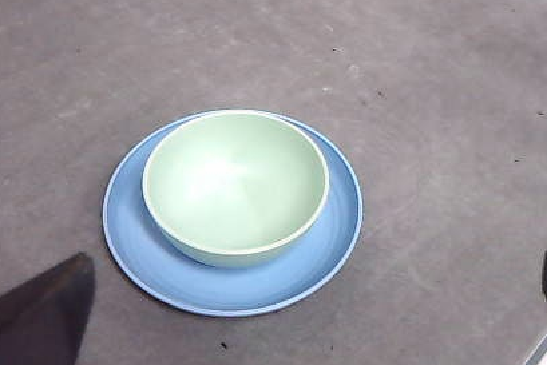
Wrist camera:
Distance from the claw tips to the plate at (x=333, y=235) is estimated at 365mm.
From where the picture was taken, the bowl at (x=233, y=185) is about 516mm away.
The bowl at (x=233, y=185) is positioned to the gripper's left.
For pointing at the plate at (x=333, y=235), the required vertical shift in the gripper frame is down.
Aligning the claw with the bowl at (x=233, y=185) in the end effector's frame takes 76mm left and 161mm down.
